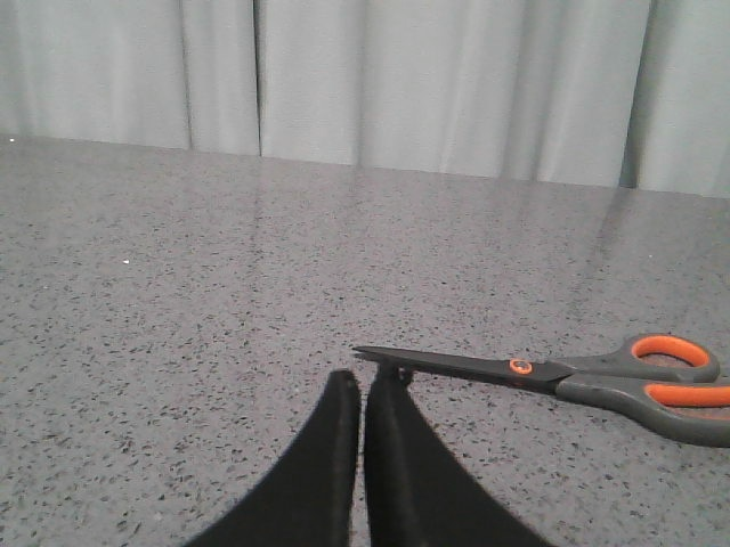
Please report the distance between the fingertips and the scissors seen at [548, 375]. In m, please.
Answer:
0.179
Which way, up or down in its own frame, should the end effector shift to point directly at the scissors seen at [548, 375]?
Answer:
down
